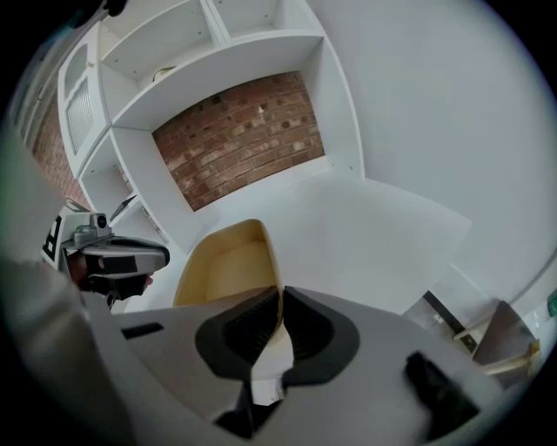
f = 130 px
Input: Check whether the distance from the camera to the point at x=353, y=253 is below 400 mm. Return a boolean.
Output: True
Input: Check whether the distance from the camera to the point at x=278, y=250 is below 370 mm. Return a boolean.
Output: True
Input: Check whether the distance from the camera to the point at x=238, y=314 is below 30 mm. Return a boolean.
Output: False
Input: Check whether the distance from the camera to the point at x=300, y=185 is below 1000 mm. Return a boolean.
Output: True
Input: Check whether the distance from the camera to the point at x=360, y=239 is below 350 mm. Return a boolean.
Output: True
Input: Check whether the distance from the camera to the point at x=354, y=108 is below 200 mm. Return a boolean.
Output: False
